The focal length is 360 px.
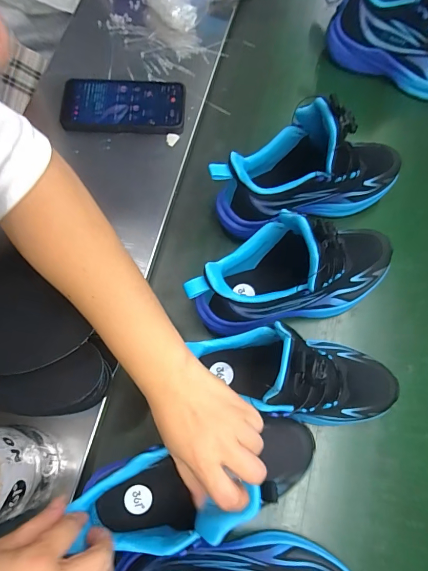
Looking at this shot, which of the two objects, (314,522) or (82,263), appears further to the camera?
(314,522)

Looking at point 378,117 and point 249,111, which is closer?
point 249,111

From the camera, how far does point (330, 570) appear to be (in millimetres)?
314

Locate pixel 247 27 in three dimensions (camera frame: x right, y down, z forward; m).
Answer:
(0.051, -0.394, 0.616)

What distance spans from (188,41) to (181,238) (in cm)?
31.2

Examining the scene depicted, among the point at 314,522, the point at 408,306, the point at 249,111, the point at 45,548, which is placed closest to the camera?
the point at 45,548

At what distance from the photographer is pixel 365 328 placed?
457 millimetres

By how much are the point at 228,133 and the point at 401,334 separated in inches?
14.52

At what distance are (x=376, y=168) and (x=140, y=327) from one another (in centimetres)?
37.4

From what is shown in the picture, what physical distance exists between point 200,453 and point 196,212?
1.104 feet

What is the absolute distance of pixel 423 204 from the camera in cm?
51.9

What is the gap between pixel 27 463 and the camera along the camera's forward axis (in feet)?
0.970

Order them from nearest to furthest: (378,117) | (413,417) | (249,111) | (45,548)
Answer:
(45,548)
(413,417)
(249,111)
(378,117)

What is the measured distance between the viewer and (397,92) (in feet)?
1.954

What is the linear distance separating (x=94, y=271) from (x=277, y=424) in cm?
23.2

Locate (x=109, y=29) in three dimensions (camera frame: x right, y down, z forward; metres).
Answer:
(-0.160, -0.379, 0.593)

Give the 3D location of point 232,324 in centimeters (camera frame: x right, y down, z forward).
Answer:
(2.0, 4.9, 40.7)

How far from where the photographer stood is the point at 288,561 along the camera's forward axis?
0.313 metres

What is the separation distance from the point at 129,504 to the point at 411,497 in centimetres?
30.9

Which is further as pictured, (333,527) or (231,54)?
(231,54)

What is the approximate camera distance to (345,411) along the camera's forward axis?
363 mm

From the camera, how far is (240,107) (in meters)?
0.573

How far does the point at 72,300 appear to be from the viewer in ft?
0.856
